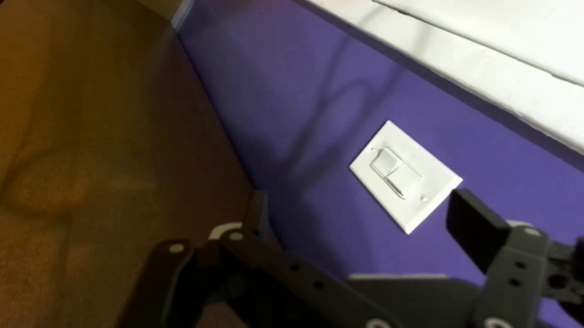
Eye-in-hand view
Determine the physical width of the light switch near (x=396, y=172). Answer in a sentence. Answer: The true width of the light switch near (x=396, y=172) is 1.2 in.
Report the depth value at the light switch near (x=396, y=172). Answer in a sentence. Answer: By my estimate, the light switch near (x=396, y=172) is 15.0 in from the camera.
